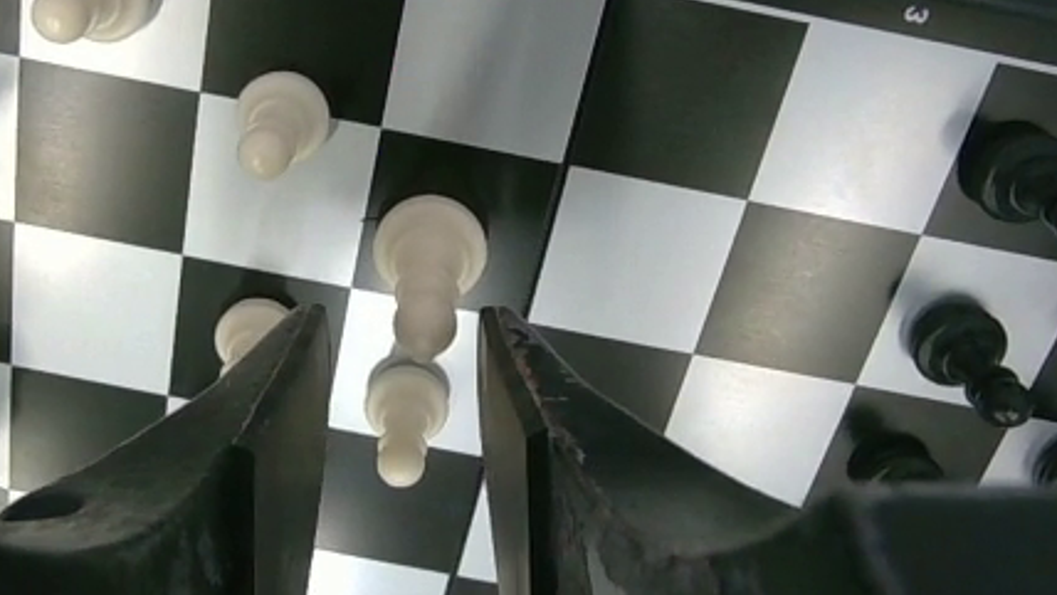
Toward the black pawn at (954, 337): must the cream-white pawn at (428, 248) shift left or right in the frame?
(a) left
(b) right
Answer: b
Quick check: is the cream-white pawn at (428, 248) less than 0.04 metres wide?
(a) Yes
(b) No
Answer: a
